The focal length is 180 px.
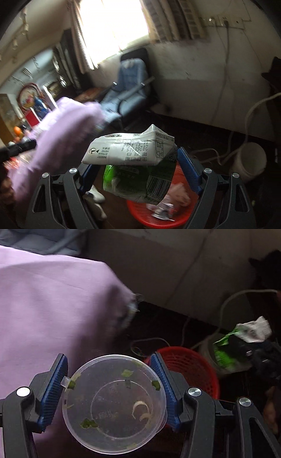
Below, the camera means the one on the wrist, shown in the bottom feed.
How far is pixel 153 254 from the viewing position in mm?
935

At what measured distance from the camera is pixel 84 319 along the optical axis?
0.191 meters

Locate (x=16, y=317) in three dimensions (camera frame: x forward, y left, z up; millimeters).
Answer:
(164, 136, 24)

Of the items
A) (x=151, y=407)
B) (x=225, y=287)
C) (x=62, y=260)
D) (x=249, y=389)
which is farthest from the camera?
(x=225, y=287)

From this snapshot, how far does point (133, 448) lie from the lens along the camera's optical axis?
8.6cm

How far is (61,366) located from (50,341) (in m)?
0.078

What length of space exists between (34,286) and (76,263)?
0.077 meters

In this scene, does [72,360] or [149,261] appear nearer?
[72,360]

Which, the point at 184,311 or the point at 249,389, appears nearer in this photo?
the point at 249,389

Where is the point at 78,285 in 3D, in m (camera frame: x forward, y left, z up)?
(0.214, 0.080, 0.074)

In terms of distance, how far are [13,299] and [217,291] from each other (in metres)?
1.106

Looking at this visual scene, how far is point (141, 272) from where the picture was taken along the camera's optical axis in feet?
3.405

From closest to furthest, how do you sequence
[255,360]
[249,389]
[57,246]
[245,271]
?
[255,360] < [57,246] < [249,389] < [245,271]

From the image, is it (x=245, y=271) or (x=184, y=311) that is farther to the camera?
(x=184, y=311)

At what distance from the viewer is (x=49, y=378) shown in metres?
0.085

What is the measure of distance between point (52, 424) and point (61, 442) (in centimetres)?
2.7

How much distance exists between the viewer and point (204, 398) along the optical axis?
0.079 meters

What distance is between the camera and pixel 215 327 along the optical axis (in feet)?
4.182

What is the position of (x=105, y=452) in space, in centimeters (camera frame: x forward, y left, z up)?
(8.2, 1.6, -5.8)

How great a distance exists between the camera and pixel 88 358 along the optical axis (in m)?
0.185

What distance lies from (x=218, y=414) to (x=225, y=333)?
1368 mm

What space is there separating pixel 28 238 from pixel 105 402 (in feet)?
3.449

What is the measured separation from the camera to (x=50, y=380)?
0.084 m
